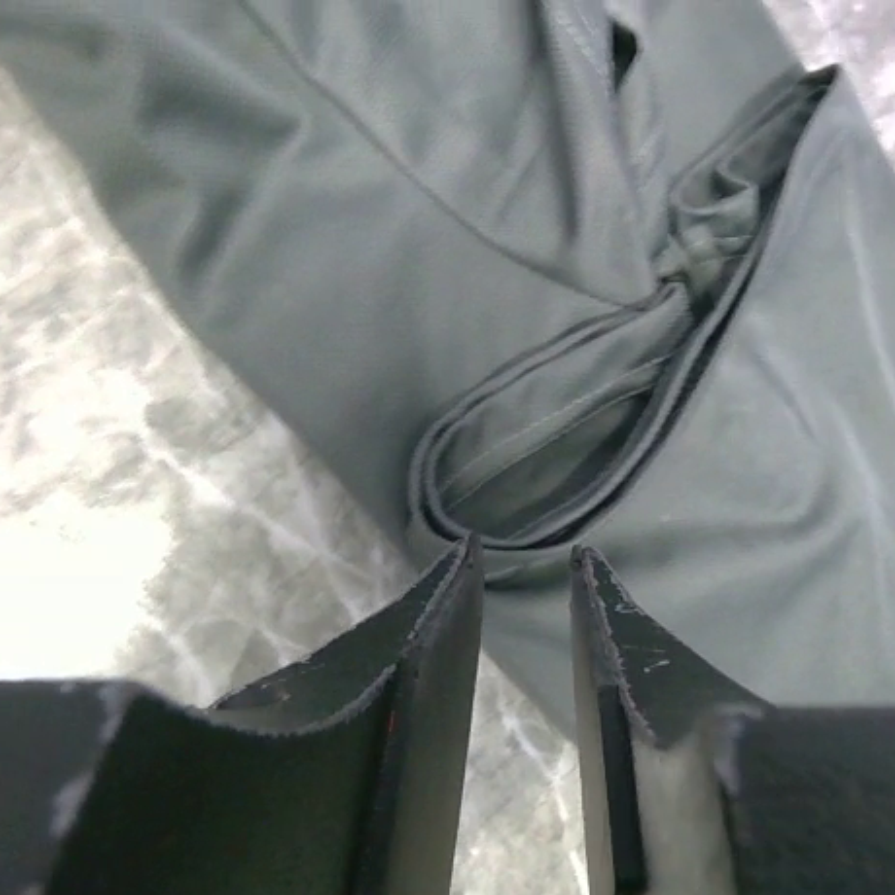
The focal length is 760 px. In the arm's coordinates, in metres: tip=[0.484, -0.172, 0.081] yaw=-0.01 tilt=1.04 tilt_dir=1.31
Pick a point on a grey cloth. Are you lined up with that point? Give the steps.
Grey cloth: pixel (578, 271)
Spot straight below the gripper: (442, 558)
Gap right in the picture: about 0.028 m
Gap up in the picture: about 0.076 m
Picture right, in the arm's axes = (cos(yaw), sin(yaw)) = (cos(-0.01), sin(-0.01)) = (1.000, -0.010)
Picture up, in the arm's axes = (-sin(yaw), cos(yaw)) = (0.010, 1.000)
Move = gap right * picture right + gap up * picture up = 0.028 * (1.000, -0.010) + 0.076 * (0.010, 1.000) = (0.029, 0.076) m
Target = tip + move = (0.484, -0.172) + (0.029, 0.076) = (0.513, -0.096) m
Length of the move = sqrt(0.029^2 + 0.076^2) = 0.081 m
Lined up (within 0.02 m)? 0.081 >= 0.02, so no
